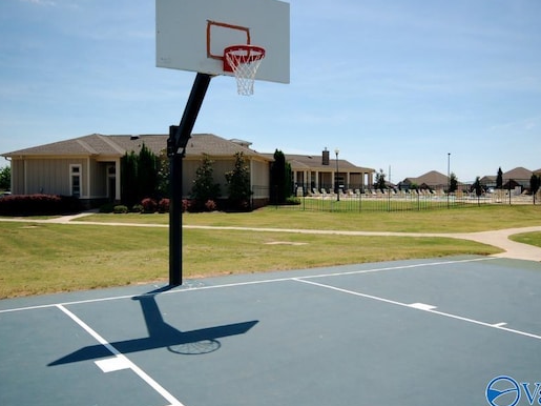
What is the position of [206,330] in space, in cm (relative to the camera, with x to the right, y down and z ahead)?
(-97, 193, 746)

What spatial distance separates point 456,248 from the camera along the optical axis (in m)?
17.9

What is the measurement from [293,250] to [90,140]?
1108 inches

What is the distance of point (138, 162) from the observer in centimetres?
3606

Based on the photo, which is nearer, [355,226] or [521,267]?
[521,267]

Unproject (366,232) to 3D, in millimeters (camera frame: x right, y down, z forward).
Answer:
(4685, 1465, 23969)

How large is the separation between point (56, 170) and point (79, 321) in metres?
31.7

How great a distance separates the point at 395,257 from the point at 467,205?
27044 millimetres

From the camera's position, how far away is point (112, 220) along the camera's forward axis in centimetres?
2996

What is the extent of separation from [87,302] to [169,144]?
3830 millimetres

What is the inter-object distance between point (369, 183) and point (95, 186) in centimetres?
4483

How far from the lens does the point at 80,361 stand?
6.11m

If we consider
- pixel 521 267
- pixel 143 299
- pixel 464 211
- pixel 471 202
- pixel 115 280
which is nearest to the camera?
pixel 143 299

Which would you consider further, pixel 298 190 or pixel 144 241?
pixel 298 190

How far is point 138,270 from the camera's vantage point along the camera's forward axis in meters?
13.0

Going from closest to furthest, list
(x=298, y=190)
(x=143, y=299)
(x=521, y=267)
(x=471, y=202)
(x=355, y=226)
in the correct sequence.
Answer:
1. (x=143, y=299)
2. (x=521, y=267)
3. (x=355, y=226)
4. (x=471, y=202)
5. (x=298, y=190)

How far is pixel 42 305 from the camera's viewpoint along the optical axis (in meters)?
8.99

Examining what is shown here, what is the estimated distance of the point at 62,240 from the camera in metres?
19.9

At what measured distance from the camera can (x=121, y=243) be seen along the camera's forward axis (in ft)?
62.8

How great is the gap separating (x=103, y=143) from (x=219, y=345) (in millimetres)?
35524

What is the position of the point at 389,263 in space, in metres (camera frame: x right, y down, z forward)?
(3.48, 1.77, 14.35)

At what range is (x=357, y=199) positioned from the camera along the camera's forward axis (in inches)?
1882

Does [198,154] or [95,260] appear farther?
[198,154]
